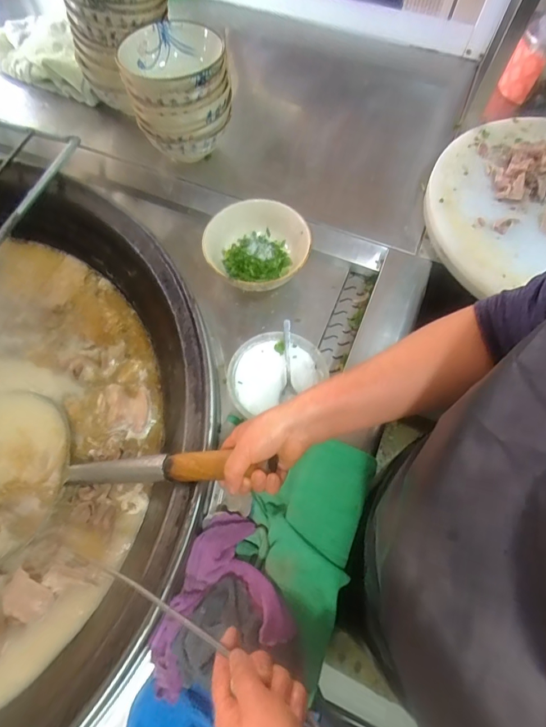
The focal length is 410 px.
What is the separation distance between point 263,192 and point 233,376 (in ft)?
1.148

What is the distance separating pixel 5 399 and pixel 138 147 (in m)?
0.484

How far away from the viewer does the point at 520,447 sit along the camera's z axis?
0.227m

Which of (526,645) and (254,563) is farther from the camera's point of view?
(254,563)

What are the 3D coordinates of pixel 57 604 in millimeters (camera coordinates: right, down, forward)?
(-280, 311, 531)

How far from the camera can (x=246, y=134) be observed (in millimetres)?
786

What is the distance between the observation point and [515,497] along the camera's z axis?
0.224 metres

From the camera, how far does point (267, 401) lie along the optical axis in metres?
0.584

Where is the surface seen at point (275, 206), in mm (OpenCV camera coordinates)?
(3, -250, 649)

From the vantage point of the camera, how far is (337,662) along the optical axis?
106.7 cm

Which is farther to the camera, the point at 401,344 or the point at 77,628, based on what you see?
the point at 77,628

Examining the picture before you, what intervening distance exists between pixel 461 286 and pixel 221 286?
37.7 cm

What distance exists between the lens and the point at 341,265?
689 mm

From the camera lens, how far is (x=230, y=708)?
1.159 ft

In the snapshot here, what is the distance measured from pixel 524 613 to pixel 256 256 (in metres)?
0.559

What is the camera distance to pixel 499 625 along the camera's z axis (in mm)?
209

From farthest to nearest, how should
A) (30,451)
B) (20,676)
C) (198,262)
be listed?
(198,262), (30,451), (20,676)

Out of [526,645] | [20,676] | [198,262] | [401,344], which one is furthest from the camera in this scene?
[198,262]

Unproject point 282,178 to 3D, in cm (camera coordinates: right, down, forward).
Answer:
(1.6, -32.2, 70.7)

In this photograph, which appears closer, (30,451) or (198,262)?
(30,451)

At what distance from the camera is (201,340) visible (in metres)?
0.574

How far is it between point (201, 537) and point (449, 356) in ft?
1.159

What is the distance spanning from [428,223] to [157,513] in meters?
0.597
